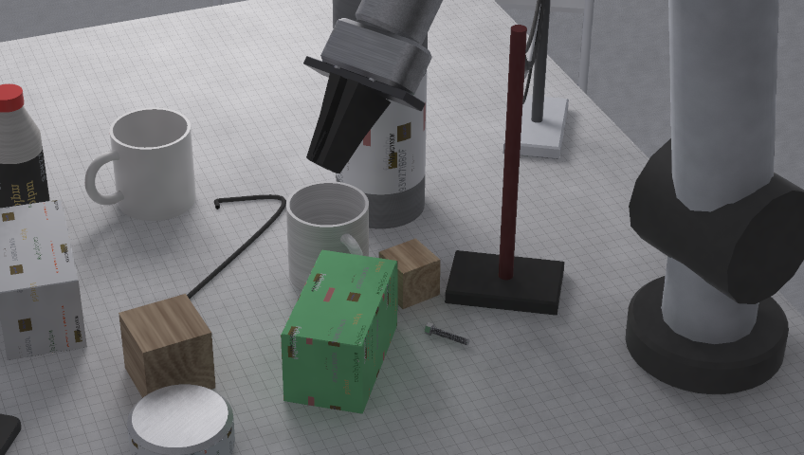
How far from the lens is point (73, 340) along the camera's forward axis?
1.436 m

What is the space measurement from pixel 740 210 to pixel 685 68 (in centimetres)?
13.3

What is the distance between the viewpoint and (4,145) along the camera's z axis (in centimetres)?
151.0

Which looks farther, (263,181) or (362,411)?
(263,181)

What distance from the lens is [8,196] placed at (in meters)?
1.541

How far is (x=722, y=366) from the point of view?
4.519ft

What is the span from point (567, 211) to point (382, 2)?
0.620 metres

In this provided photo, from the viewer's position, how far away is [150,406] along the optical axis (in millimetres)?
1327

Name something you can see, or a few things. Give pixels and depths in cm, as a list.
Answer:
- block [167, 345]: 135.1 cm

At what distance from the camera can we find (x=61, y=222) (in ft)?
4.836

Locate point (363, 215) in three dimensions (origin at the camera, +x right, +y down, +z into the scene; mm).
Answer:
(-35, -11, 1480)

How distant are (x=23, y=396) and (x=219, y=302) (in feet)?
0.667

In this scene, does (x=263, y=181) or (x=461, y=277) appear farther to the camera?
(x=263, y=181)

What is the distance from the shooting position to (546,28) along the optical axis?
5.496 ft

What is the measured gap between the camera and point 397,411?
54.20 inches

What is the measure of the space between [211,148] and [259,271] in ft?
0.747

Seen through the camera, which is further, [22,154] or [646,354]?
[22,154]

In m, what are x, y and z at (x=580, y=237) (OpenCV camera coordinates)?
(0.173, 0.010, 1.589)
